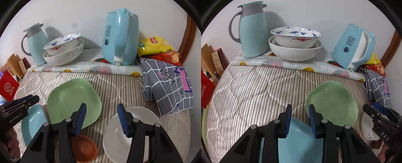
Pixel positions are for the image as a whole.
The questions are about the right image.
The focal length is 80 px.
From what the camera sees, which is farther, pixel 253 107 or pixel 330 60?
pixel 330 60

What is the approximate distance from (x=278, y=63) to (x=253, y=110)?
0.521 ft

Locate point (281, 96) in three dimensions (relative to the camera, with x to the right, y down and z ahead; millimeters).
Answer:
(-51, 25, 196)

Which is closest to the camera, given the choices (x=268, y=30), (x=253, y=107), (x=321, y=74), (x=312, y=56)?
(x=253, y=107)

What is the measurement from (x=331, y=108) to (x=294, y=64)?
0.173 m

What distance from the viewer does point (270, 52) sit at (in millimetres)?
290

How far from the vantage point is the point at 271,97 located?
0.629ft

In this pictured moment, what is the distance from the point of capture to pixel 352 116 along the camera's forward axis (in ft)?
0.567

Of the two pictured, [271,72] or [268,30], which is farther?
[268,30]

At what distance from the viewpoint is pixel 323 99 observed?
0.682 ft

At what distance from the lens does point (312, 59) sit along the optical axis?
29.3 centimetres

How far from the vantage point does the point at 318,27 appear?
275 millimetres

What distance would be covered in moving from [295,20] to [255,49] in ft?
0.699

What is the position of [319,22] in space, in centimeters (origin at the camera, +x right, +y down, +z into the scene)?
(8.8, -29.6, 25.0)

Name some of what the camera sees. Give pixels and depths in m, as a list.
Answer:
- green plate [333,104]: 0.203 m
- light blue thermos jug [253,31]: 0.179 m
- light blue plate [297,141]: 0.135 m
- fruit-patterned mat [288,65]: 0.234 m

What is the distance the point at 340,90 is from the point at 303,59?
14.7 centimetres

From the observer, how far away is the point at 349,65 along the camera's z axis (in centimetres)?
26.0

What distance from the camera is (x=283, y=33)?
263 mm
